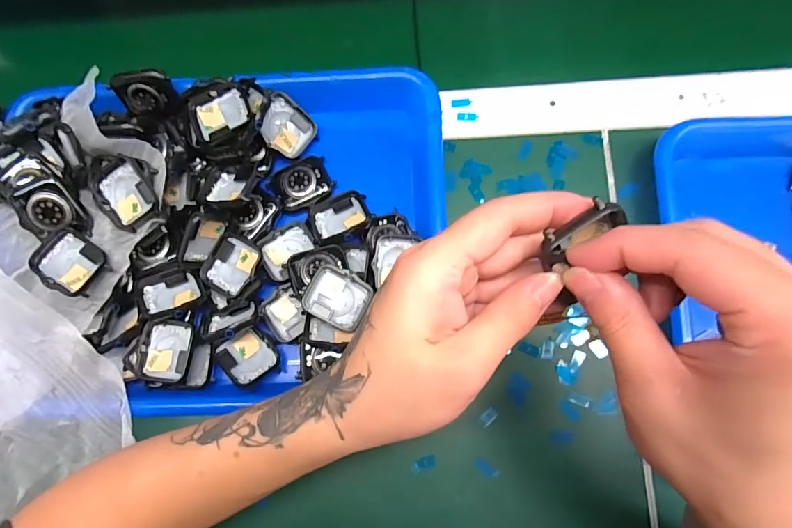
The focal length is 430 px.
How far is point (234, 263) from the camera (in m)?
0.307
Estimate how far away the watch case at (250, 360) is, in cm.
30.9
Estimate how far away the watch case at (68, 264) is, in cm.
29.1
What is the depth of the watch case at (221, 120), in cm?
31.2
